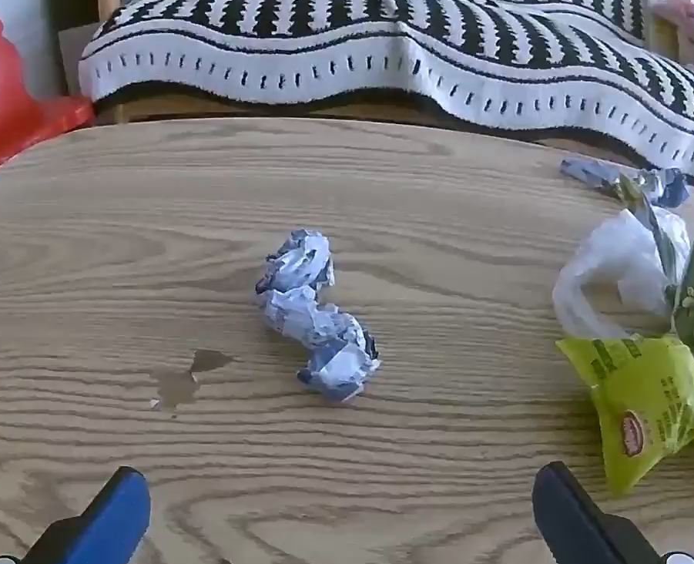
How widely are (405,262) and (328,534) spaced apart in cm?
16.3

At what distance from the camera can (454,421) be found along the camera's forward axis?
0.652ft

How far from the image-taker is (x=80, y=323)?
0.227 meters

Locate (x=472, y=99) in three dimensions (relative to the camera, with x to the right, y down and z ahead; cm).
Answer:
(22.4, -33.2, 79.1)

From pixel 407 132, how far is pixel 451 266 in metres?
0.186

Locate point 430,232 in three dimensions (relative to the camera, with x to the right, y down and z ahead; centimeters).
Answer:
(5.4, -3.2, 30.0)

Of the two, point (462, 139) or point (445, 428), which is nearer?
point (445, 428)

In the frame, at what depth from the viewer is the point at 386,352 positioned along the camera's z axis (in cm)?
22.6

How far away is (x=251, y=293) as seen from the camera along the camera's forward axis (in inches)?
9.84

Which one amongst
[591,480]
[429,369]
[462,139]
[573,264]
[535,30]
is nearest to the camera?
[591,480]

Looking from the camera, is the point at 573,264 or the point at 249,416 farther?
the point at 573,264

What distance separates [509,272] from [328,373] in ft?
0.469

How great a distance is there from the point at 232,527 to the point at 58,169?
347mm

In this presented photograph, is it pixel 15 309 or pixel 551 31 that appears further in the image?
pixel 551 31

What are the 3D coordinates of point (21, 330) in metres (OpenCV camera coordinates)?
(-0.183, 0.022, 0.220)

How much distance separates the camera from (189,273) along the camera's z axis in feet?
0.851

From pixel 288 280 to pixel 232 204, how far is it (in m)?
0.121

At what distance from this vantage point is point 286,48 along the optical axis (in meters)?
0.758

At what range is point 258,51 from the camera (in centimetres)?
76.1

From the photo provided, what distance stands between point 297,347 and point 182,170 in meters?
0.199

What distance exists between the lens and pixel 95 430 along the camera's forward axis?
0.182 meters

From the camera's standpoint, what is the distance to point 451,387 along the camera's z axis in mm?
213

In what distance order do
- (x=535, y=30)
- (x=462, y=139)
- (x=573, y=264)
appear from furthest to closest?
(x=535, y=30)
(x=462, y=139)
(x=573, y=264)
